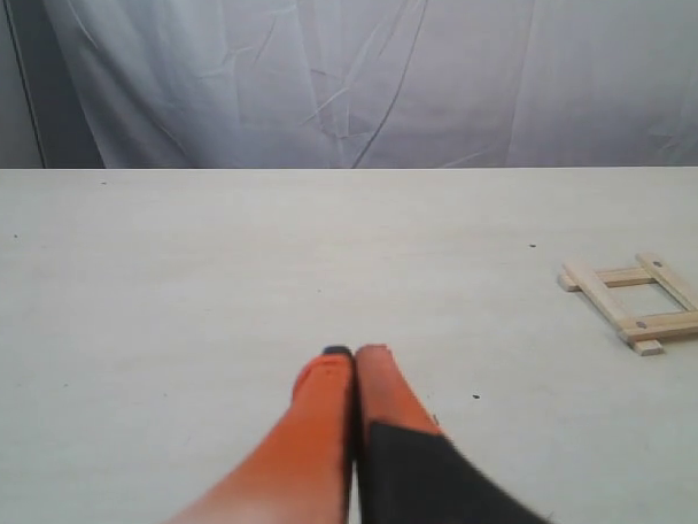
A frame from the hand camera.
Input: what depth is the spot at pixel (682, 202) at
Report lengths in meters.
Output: Depth: 0.656 meters.
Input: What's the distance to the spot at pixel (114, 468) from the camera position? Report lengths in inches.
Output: Depth: 12.7 inches.
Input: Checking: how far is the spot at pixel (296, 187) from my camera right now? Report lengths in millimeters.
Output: About 640 millimeters from the camera.
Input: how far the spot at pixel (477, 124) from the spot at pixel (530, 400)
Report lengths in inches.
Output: That's roughly 20.7 inches.
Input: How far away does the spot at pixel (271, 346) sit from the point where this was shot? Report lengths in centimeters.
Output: Its depth is about 41.2 centimeters.
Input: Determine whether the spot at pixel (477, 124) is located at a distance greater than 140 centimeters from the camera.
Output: No
